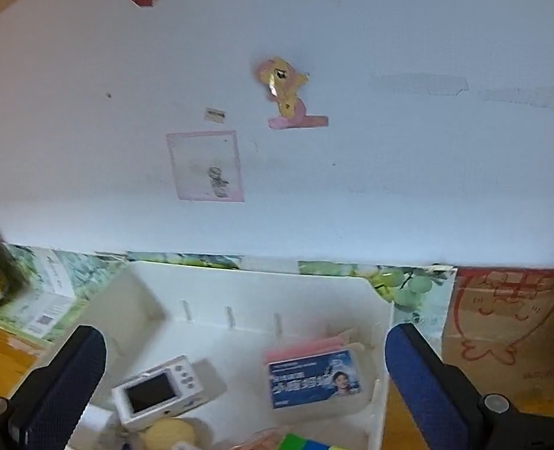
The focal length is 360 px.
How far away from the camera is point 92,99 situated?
0.32 m

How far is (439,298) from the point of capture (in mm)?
325

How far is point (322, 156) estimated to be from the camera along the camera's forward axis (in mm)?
293

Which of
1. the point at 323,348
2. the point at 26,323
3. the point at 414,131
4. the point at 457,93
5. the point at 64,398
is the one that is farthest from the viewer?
the point at 26,323

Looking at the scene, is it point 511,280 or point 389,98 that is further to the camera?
point 511,280

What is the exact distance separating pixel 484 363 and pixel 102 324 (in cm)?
41.1

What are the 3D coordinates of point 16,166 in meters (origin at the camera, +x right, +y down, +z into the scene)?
(-0.350, -0.080, 0.396)

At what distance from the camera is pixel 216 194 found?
1.107 ft

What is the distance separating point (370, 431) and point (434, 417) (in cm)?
22.1

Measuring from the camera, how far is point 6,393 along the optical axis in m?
0.33

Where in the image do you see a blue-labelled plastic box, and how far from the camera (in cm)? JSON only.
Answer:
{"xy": [312, 379], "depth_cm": 30.1}

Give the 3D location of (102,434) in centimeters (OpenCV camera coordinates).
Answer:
(-15.5, 19.3, 26.5)

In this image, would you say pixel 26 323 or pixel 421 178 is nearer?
pixel 421 178

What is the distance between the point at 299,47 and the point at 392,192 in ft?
0.45

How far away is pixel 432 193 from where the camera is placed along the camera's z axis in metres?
0.28

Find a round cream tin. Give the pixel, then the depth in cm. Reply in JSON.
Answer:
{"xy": [171, 437], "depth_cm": 27.4}

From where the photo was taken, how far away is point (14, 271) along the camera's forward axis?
1.742ft

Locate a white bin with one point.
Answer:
(377,405)

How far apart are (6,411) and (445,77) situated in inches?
11.72

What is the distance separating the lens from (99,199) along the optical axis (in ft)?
1.25
